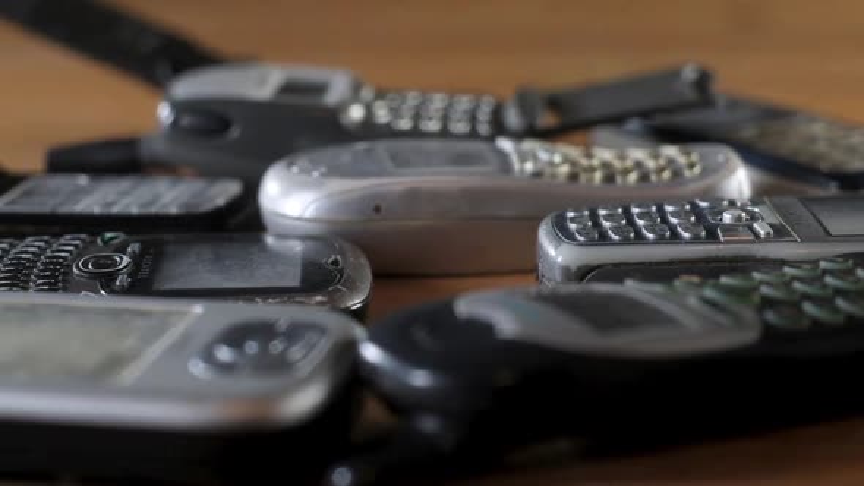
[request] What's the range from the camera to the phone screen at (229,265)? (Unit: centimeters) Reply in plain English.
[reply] The phone screen at (229,265) lies at roughly 42.2 centimeters from the camera.
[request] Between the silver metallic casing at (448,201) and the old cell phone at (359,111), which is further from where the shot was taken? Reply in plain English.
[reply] Out of the old cell phone at (359,111) and the silver metallic casing at (448,201), the one further from the camera is the old cell phone.
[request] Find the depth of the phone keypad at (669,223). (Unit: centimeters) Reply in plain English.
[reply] Measured from the camera, the phone keypad at (669,223) is 42.2 centimeters away.
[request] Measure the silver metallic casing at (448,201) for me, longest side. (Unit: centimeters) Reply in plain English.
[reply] The estimated length of the silver metallic casing at (448,201) is 12.2 centimeters.
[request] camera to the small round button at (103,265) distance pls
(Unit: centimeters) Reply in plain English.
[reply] The range from the camera to the small round button at (103,265) is 41.6 centimeters.
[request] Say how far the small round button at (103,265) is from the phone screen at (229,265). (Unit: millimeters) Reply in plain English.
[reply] The real-world distance between the small round button at (103,265) and the phone screen at (229,265) is approximately 29 millimeters.
